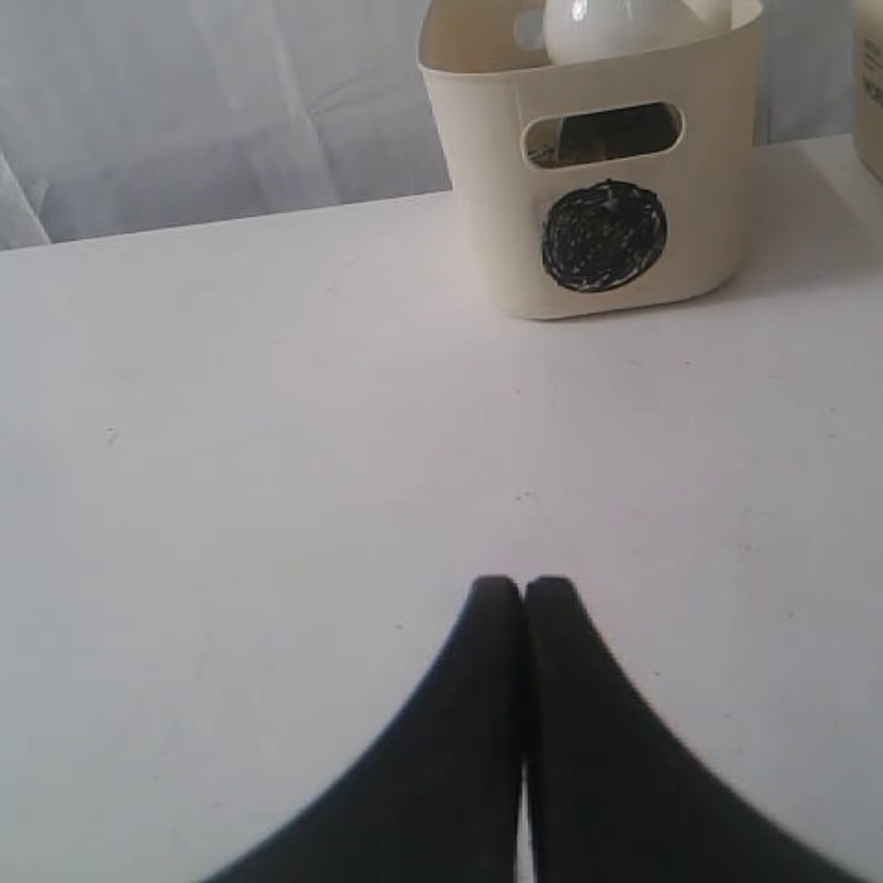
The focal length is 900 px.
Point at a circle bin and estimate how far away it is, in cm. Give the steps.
Location: (600, 173)
Endpoints: (447, 159), (751, 159)
Apparent span = 751 - 447 = 304 px
Real span: about 15.8 cm
Distance = focal length * real span / apparent span = 900 * 15.8 / 304 = 46.8 cm
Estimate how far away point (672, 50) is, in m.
0.415
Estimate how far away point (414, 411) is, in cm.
46.3
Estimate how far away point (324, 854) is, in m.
0.061
